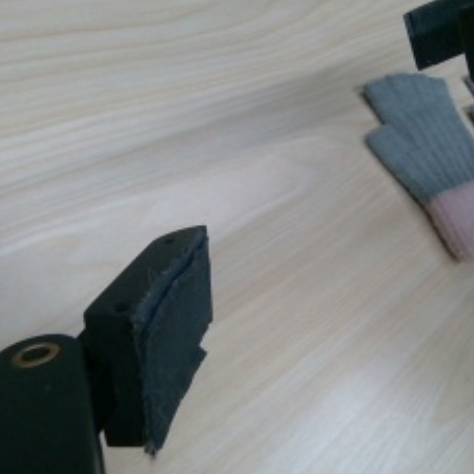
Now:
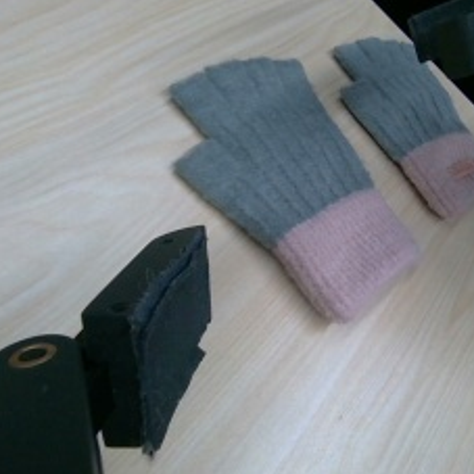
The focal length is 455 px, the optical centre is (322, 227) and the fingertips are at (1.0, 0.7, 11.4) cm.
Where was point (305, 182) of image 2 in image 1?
[449, 165]
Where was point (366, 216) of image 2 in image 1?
out of view
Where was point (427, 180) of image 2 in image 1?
out of view
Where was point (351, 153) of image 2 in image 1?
out of view
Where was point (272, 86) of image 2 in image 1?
[427, 96]
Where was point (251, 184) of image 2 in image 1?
[414, 159]
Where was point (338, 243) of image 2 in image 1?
[470, 209]
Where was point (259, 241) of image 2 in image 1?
[417, 197]
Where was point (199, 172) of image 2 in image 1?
[380, 144]
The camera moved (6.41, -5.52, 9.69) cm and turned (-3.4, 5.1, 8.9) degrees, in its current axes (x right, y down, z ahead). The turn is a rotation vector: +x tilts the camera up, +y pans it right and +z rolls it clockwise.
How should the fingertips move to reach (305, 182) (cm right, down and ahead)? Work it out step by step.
In image 1: (449, 165)
Lens distortion: small
With the camera's turn undone = (449, 165) rotated by (3.4, -5.1, -8.9) degrees = (395, 123)
Shift in x = 395 - 305 = 90 px
Pixels from centre = 395 - 322 = 73 px
Depth = (focal length * move right - pixels from centre * move ahead) / shift = (455 * 6.41 - 73 * 9.69) / 90 = (2916.55 - 707.37) / 90 = 2209.18 / 90 = 24.5 cm
Right of the camera = (x - centre x) * depth / focal length = (305 - 322) * 24.5 / 455 = -0.9 cm
Down from the camera = (y - centre y) * depth / focal length = (182 - 227) * 24.5 / 455 = -2.4 cm
From the fingertips = (right, down, depth) - fingertips = (-0.9, -2.4, 24.5) - (1.0, 0.7, 11.4) = (-1.9, -3.1, 13.1) cm
Between the fingers? no
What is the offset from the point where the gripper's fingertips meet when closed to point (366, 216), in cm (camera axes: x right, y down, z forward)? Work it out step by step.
In image 1: out of view, so can't triangulate
Estimated depth ≈ 25.4 cm
Right of the camera = (x - centre x) * depth / focal length = (366 - 322) * 25.4 / 455 = 2.5 cm
Down from the camera = (y - centre y) * depth / focal length = (216 - 227) * 25.4 / 455 = -0.6 cm
From the fingertips = (right, down, depth) - fingertips = (2.5, -0.6, 25.4) - (1.0, 0.7, 11.4) = (1.5, -1.3, 14.0) cm
Between the fingers? no
